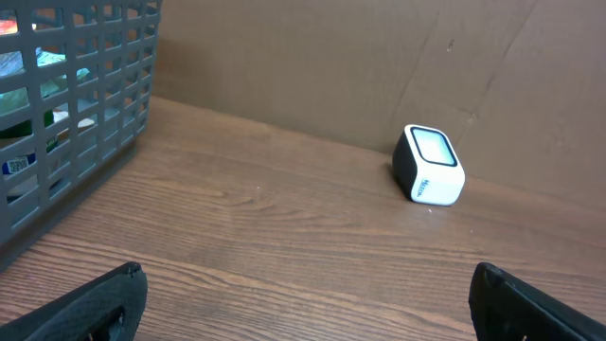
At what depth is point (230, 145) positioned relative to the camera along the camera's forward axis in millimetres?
502

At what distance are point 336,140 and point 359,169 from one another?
0.361ft

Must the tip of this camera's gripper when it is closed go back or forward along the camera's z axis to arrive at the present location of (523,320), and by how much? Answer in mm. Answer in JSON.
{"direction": "back", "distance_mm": 26}

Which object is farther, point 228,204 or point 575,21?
point 575,21

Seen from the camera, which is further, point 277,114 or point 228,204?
point 277,114

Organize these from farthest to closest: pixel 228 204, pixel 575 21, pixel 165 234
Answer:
pixel 575 21
pixel 228 204
pixel 165 234

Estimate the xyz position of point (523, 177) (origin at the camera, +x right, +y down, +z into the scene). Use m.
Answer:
(0.465, 0.013, 0.647)

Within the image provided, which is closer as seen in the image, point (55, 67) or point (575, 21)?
point (55, 67)

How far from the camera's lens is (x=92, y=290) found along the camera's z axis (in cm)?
7.4

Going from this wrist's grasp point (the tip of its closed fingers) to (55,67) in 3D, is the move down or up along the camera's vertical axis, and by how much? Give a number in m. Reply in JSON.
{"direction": "up", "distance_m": 0.106}

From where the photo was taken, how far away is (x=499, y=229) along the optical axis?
1.579ft

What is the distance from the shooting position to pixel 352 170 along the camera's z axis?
0.534 metres

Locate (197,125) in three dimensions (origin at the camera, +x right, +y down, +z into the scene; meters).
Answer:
(-0.185, -0.080, 0.532)

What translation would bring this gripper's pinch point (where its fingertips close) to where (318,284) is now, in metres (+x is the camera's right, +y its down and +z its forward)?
(0.015, 0.079, 0.210)

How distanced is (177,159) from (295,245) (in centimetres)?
21.3

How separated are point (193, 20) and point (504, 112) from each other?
0.599 m

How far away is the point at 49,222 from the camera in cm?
27.7

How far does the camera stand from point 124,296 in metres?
0.084

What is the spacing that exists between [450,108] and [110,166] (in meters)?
0.567

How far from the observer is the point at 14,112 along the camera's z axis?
0.625 ft

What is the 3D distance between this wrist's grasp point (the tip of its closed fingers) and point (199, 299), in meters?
0.203

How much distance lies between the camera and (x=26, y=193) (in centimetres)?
22.6

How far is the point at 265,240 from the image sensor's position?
1.116 ft

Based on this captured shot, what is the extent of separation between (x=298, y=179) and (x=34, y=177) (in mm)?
304

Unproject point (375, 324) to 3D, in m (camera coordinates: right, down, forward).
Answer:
(0.066, 0.141, 0.283)

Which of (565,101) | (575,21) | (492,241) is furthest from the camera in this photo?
(565,101)

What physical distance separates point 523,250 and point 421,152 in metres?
0.203
